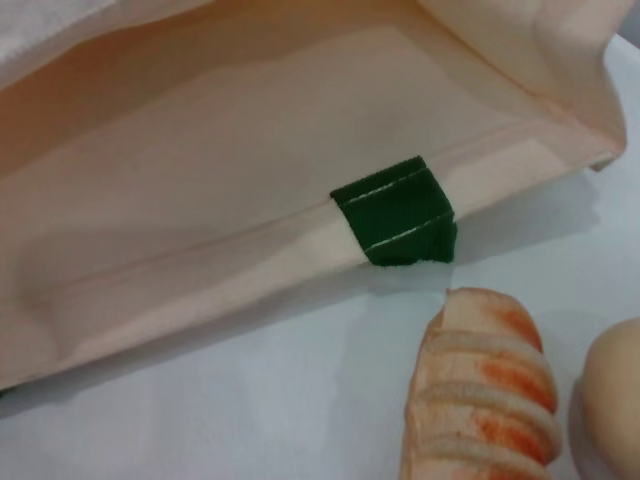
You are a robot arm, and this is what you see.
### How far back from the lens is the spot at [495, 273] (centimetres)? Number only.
23.2

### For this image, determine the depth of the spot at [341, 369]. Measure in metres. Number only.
0.217

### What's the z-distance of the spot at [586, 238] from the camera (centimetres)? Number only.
24.0

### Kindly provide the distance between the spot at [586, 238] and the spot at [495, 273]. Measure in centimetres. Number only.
4.1

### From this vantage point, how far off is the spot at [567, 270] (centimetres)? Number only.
23.3

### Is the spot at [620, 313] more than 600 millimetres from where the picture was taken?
nope

